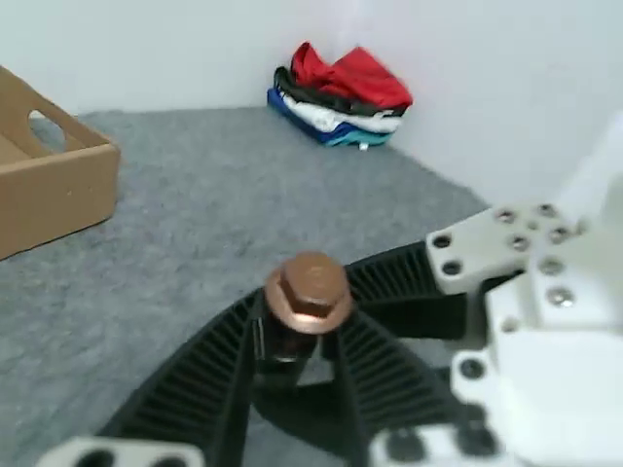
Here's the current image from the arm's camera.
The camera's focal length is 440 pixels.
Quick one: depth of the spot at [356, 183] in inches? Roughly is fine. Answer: 21
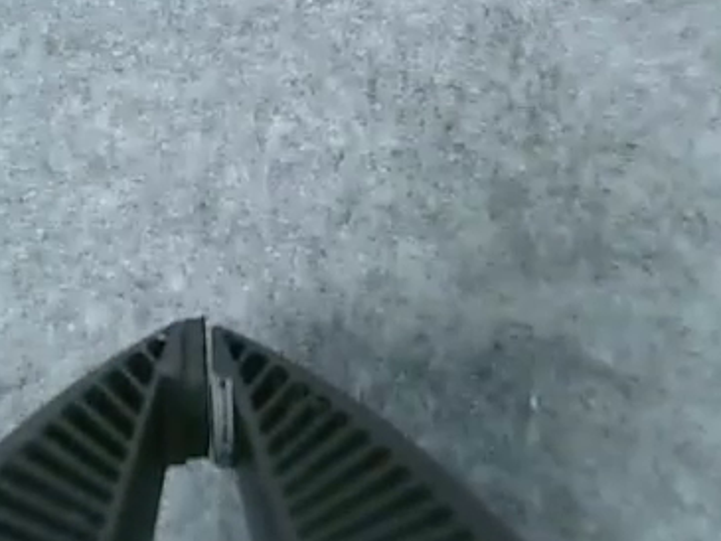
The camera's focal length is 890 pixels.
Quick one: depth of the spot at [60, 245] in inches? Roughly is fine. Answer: 7
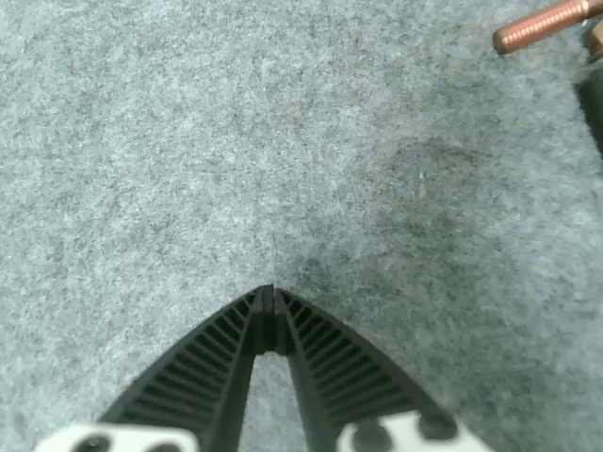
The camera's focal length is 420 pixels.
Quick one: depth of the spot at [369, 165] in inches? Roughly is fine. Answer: 6
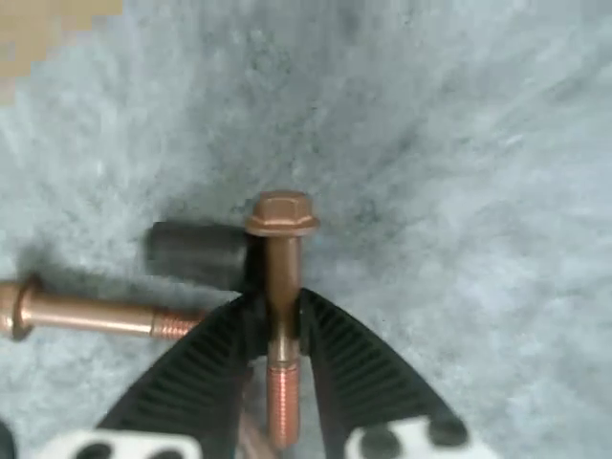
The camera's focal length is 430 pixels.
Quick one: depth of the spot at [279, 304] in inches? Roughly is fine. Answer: 5
